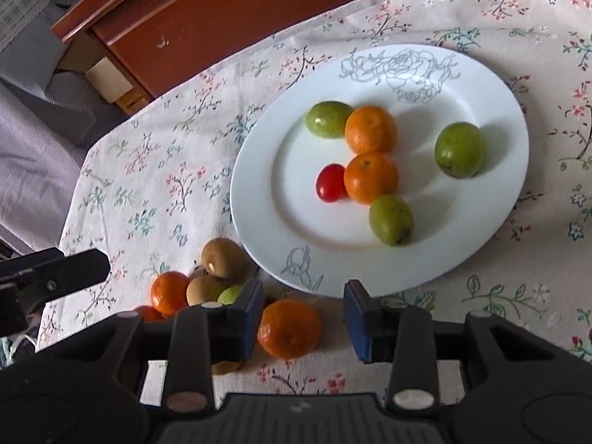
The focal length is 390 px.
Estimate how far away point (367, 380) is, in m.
0.18
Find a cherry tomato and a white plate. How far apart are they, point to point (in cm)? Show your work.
Cherry tomato: at (331, 178), depth: about 23.4 cm
White plate: at (311, 243), depth: about 22.8 cm
Difference across the image: about 4.1 cm
Depth difference = 23.4 - 22.8 = 0.6 cm
Straight-line distance = sqrt(difference across the image^2 + depth difference^2) = sqrt(4.1^2 + 0.6^2) = 4.1 cm
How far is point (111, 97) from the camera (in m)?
0.56
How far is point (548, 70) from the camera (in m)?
0.22
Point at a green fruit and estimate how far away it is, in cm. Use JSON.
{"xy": [461, 143], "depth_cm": 19.3}
